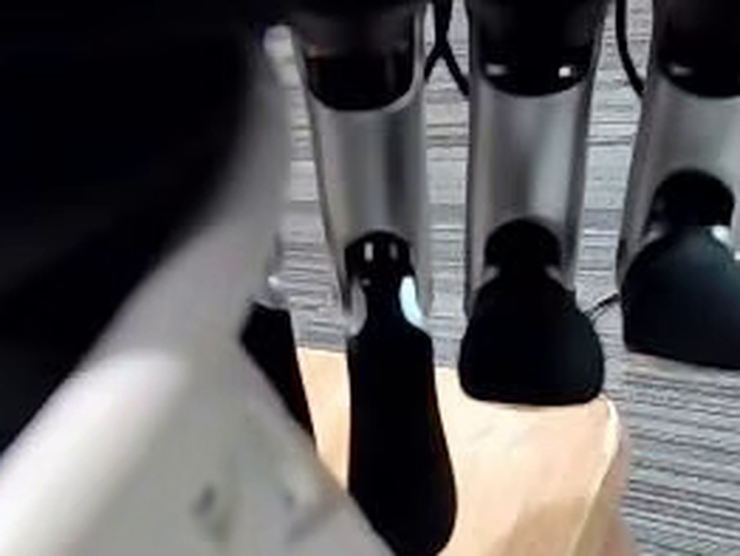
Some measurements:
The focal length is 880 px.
Give the depth of point (653, 159) relative to the camera. (Unit: centimetres)
11.2 cm

Give the depth of point (238, 478) relative to the camera. (Unit: centimetres)
7.2 cm

Give the depth of point (569, 204) relative to the camera. (Unit: centimetres)
12.1 cm

Give the depth of point (145, 337) relative to the camera. (Unit: centimetres)
6.8 cm

Give the depth of point (724, 218) relative to the camera. (Unit: centimetres)
11.1 cm

